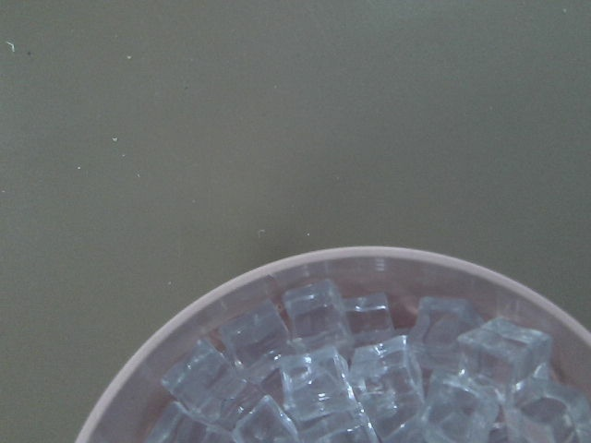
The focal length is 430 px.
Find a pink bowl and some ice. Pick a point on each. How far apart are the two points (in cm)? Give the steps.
Pink bowl: pixel (409, 274), depth ≈ 15.5 cm
Ice: pixel (444, 318), depth ≈ 16.8 cm
Gap across the image ≈ 2.6 cm
Depth gap = 16.8 - 15.5 = 1.3 cm
Distance = sqrt(gap across the image^2 + depth gap^2) = sqrt(2.6^2 + 1.3^2) = 2.9 cm
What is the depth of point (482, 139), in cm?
24.2
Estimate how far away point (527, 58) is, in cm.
24.9
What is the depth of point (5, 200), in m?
0.233
